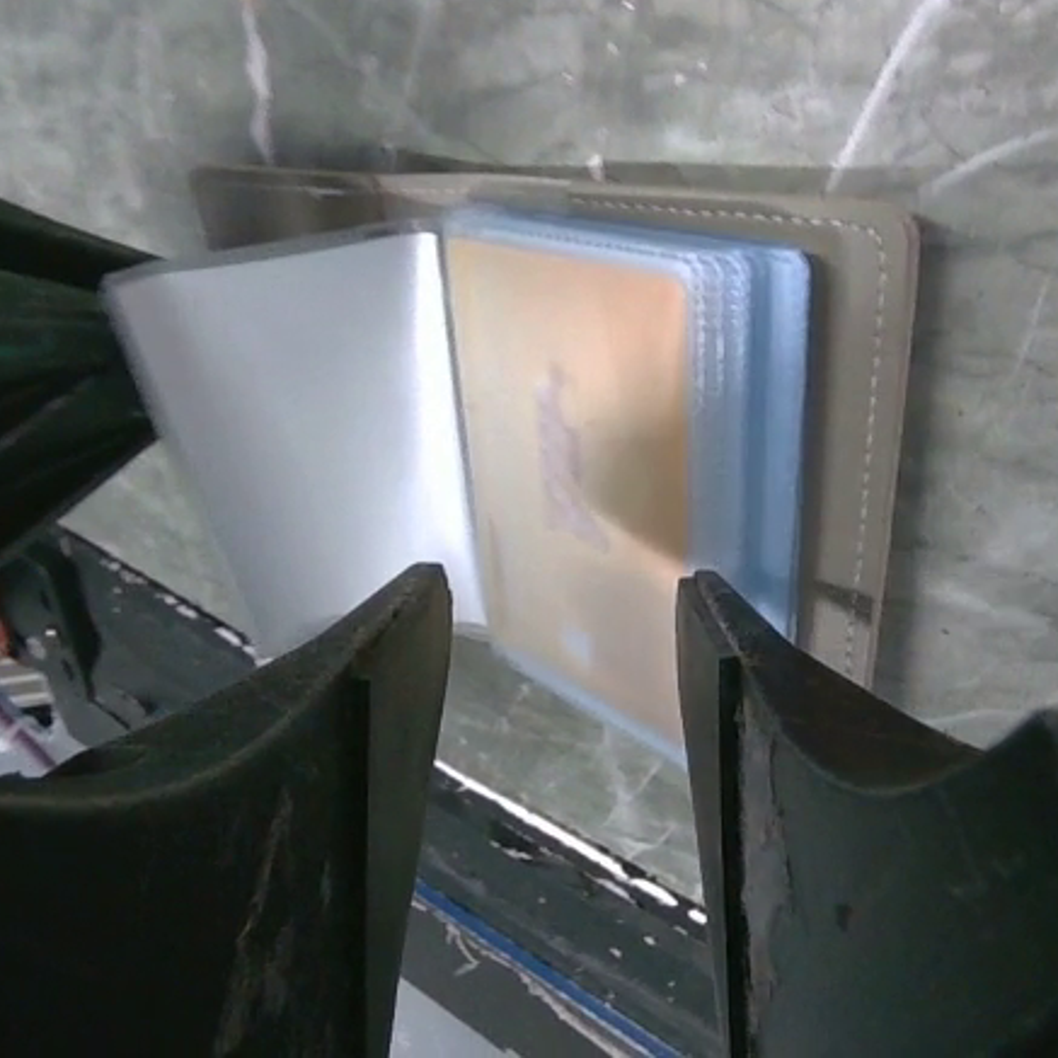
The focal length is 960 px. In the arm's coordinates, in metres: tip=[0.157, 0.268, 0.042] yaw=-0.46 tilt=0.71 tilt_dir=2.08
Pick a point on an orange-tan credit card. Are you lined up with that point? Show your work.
Orange-tan credit card: at (570, 453)
Spot straight below the gripper: (644, 526)
Gap right in the image ≈ -0.016 m
Gap up in the image ≈ 0.009 m
Image right, in the arm's axes = (cos(yaw), sin(yaw)) = (cos(-0.46), sin(-0.46)) = (0.896, -0.444)
Image up, in the arm's axes = (-sin(yaw), cos(yaw)) = (0.444, 0.896)
Move = gap right · image right + gap up · image up = -0.016 · (0.896, -0.444) + 0.009 · (0.444, 0.896) = (-0.010, 0.015) m
Goal = tip + move = (0.157, 0.268) + (-0.010, 0.015) = (0.147, 0.283) m
Distance to move = √((-0.010)² + 0.015²) = 0.018 m
Lined up (within 0.02 m)? 0.018 < 0.02, so yes
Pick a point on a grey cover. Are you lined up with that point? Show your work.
Grey cover: at (875, 381)
Spot straight below the gripper: (644, 526)
Gap right in the image ≈ 0.031 m
Gap up in the image ≈ 0.029 m
Image right, in the arm's axes = (cos(yaw), sin(yaw)) = (cos(-0.46), sin(-0.46)) = (0.896, -0.444)
Image up, in the arm's axes = (-sin(yaw), cos(yaw)) = (0.444, 0.896)
Move = gap right · image right + gap up · image up = 0.031 · (0.896, -0.444) + 0.029 · (0.444, 0.896) = (0.041, 0.012) m
Goal = tip + move = (0.157, 0.268) + (0.041, 0.012) = (0.198, 0.280) m
Distance to move = √(0.041² + 0.012²) = 0.043 m
Lined up (within 0.02 m)? 0.043 ≥ 0.02, so no
